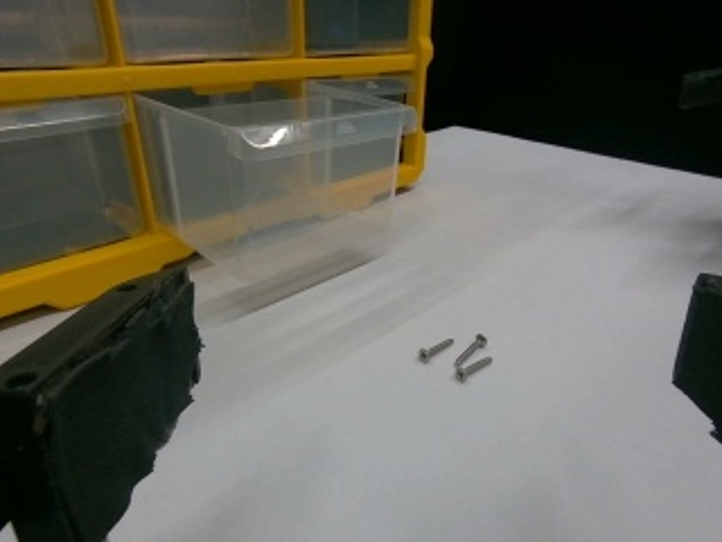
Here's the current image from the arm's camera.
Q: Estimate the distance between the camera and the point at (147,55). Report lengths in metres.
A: ~0.273 m
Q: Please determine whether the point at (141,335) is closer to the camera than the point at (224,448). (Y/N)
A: Y
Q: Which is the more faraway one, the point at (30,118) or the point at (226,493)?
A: the point at (30,118)
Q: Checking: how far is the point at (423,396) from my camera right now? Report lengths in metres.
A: ~0.217 m
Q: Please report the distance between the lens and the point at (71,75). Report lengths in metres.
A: ~0.246 m
